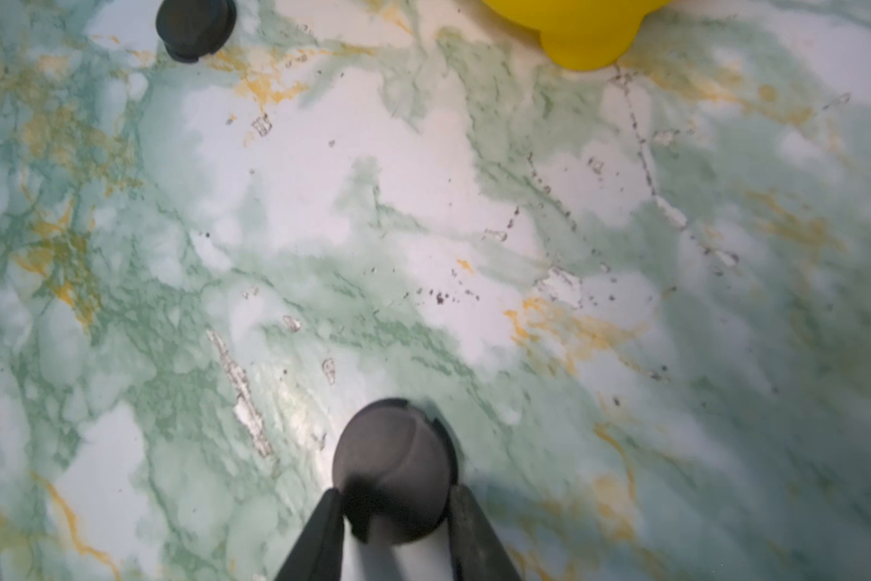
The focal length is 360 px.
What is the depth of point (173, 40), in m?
0.152
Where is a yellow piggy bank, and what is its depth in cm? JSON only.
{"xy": [585, 16], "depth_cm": 9.7}
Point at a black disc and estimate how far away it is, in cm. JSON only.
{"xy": [392, 458], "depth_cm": 9.5}
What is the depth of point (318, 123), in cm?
13.6
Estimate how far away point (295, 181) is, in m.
0.133
